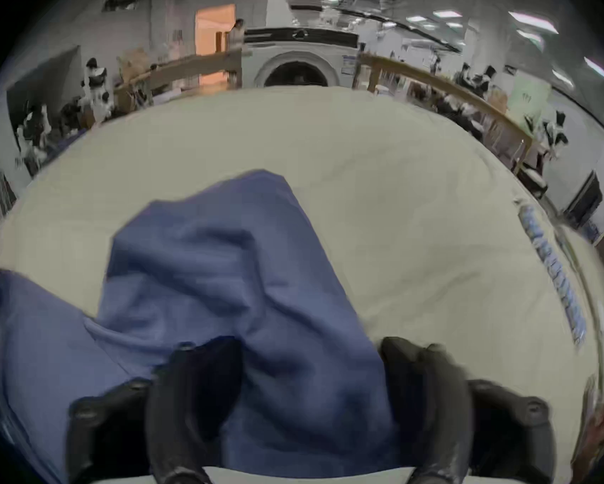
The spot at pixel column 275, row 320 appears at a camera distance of 0.09 m.
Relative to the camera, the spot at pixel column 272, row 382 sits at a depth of 0.08 m.
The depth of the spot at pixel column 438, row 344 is 0.09 m.
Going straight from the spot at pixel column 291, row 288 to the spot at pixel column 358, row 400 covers 0.06 m.
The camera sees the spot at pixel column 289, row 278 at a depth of 0.09 m.
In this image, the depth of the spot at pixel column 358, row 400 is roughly 0.07 m.
